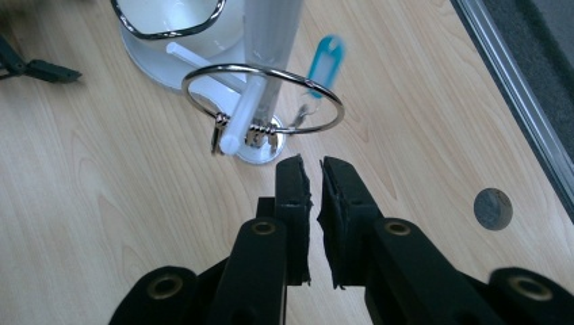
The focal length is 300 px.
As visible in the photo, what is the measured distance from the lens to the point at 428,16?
1.179ft

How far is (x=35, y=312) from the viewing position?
10.70 inches

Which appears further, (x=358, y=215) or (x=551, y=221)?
(x=551, y=221)

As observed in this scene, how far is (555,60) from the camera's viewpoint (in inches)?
41.75

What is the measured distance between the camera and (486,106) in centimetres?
35.3

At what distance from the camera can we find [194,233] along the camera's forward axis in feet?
0.975

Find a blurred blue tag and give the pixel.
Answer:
[325, 57]

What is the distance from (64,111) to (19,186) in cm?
8.3

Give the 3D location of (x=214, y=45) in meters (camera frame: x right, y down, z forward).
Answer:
(-0.065, -0.106, 0.266)

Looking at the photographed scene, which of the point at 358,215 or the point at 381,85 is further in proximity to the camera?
the point at 381,85

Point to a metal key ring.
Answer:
[270,96]

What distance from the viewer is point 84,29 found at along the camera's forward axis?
316 mm

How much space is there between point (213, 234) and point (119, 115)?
15.8 centimetres

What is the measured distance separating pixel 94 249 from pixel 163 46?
8.03 inches

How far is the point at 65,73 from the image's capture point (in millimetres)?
281

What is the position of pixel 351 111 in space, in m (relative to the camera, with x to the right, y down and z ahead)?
(0.074, -0.057, 0.335)

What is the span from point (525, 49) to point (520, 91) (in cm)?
16.5

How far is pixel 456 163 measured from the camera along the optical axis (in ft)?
1.121

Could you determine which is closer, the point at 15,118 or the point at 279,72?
the point at 279,72
